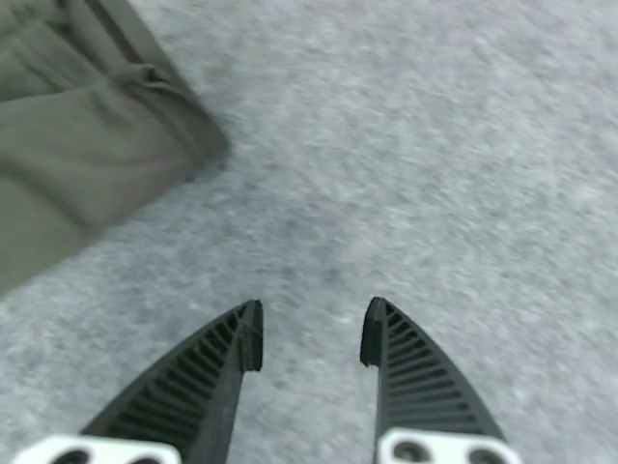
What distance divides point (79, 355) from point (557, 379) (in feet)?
0.668

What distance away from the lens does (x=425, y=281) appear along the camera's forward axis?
19.8cm

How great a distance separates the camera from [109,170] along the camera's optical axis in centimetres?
21.2

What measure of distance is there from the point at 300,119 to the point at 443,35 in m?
0.090

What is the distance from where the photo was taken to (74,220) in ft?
0.680

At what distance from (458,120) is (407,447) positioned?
0.603ft

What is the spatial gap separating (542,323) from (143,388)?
6.68 inches

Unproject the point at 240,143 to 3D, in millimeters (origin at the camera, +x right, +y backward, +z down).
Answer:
(-31, -223, -43)

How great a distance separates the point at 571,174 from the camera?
21.2cm

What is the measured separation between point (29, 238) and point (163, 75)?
102 mm

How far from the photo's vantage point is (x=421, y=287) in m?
0.197

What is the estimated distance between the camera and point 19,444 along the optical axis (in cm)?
18.0

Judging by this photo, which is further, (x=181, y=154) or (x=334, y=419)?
(x=181, y=154)

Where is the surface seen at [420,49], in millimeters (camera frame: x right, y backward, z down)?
(64, -238, -96)

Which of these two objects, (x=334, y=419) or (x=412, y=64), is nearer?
(x=334, y=419)

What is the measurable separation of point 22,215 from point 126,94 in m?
0.075

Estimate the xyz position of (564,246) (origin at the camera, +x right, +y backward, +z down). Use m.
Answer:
(0.120, -0.201, 0.008)

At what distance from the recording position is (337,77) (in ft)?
0.757

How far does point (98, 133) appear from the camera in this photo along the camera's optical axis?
21.5cm

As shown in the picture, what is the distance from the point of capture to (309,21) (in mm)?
245

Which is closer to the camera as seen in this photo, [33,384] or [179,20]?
[33,384]
